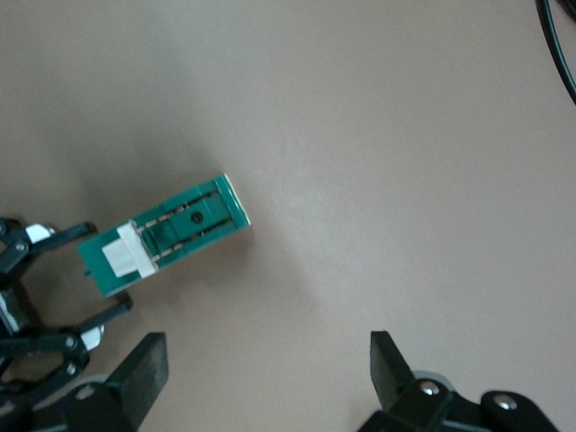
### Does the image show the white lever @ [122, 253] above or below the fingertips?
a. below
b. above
b

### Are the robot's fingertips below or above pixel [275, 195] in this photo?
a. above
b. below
b

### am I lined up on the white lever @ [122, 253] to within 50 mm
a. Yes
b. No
b

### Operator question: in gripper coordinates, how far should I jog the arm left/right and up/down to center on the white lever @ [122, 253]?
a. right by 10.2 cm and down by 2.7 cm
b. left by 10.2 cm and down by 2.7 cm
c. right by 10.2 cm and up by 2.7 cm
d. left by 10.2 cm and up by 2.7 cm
d

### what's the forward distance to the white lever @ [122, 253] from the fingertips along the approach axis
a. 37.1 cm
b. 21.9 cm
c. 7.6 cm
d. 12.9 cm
c

